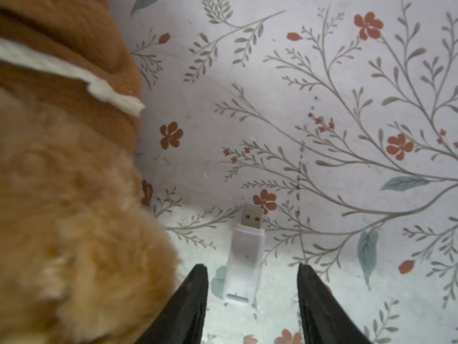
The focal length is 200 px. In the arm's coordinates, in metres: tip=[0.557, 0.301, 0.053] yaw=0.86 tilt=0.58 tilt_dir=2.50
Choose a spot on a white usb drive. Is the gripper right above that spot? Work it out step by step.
White usb drive: at (246, 257)
Going straight down, the gripper lands at: (255, 258)
Error right in the picture ≈ -0.006 m
Error up in the picture ≈ 0.000 m
Picture right, in the arm's axes = (cos(yaw), sin(yaw)) = (cos(0.86), sin(0.86)) = (0.652, 0.758)
Picture up, in the arm's axes = (-sin(yaw), cos(yaw)) = (-0.758, 0.652)
Move = error right × picture right + error up × picture up = -0.006 × (0.652, 0.758) + 0.000 × (-0.758, 0.652) = (-0.004, -0.005) m
Target = tip + move = (0.557, 0.301) + (-0.004, -0.005) = (0.553, 0.296) m
Length of the move = √((-0.004)² + (-0.005)²) = 0.006 m
Lined up (within 0.02 m)? 0.006 < 0.02, so yes
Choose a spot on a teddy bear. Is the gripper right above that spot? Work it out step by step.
Teddy bear: at (52, 206)
Going straight down, the gripper lands at: (255, 258)
Error right in the picture ≈ -0.051 m
Error up in the picture ≈ 0.035 m
Picture right, in the arm's axes = (cos(yaw), sin(yaw)) = (cos(0.86), sin(0.86)) = (0.652, 0.758)
Picture up, in the arm's axes = (-sin(yaw), cos(yaw)) = (-0.758, 0.652)
Move = error right × picture right + error up × picture up = -0.051 × (0.652, 0.758) + 0.035 × (-0.758, 0.652) = (-0.060, -0.016) m
Target = tip + move = (0.557, 0.301) + (-0.060, -0.016) = (0.497, 0.285) m
Length of the move = √((-0.060)² + (-0.016)²) = 0.062 m
Lined up (within 0.02 m)? 0.062 ≥ 0.02, so no
